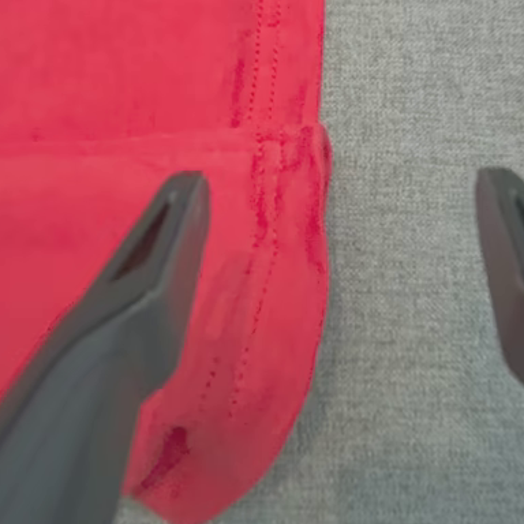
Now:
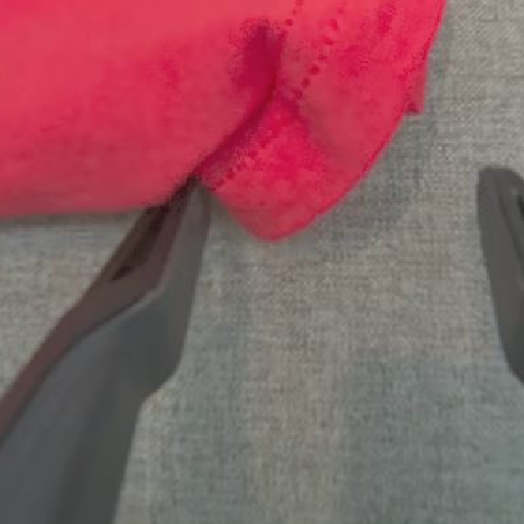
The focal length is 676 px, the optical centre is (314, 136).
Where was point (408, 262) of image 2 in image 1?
[291, 508]
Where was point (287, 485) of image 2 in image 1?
out of view
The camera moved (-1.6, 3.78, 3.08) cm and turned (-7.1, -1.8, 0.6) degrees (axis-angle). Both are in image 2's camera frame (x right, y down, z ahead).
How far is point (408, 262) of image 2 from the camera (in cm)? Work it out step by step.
Match in image 1: (291, 508)
Lens distortion: small
With the camera's turn undone = (291, 508) rotated by (7.1, 1.8, -0.6) degrees = (316, 405)
Parallax in y = 405 - 262 = 143 px
Pixels from centre = 405 - 136 = 269 px
Depth = (focal length * move down - pixels from centre * move ahead) / parallax = (676 * 3.78 - 269 * 3.08) / 143 = (2555.28 - 828.52) / 143 = 1726.76 / 143 = 12.1 cm
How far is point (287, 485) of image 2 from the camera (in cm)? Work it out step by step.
Match in image 1: out of view, so can't triangulate
Depth by eye ≈ 11.5 cm
